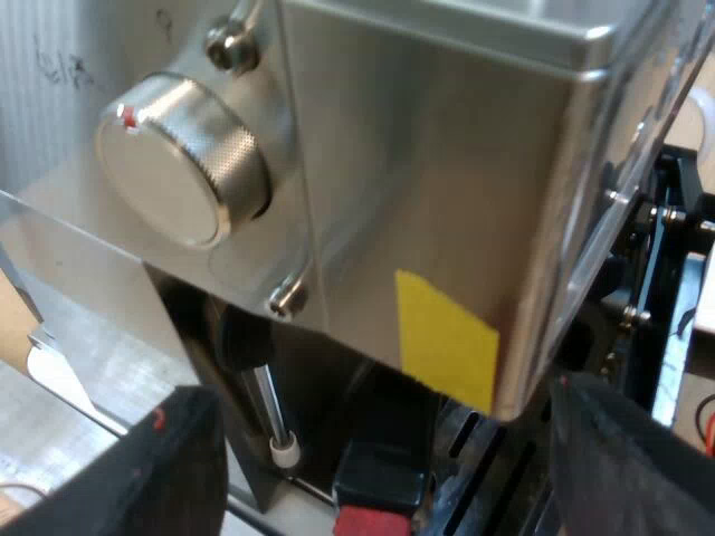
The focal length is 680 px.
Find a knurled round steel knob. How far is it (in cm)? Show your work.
Location: (179, 158)
Edge pixels: (124, 95), (240, 223)
Size in pixels = sqrt((240 - 124)**2 + (223 - 95)**2) = 173 px
Physical size ~ 3.7 cm
Depth = focal length * physical size / size in pixels = 680 * 3.7 / 173 = 14.5 cm
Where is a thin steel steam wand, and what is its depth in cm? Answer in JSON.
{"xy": [268, 402], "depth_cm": 27.4}
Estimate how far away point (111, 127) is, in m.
0.15
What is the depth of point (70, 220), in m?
0.22
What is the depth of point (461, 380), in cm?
16.8
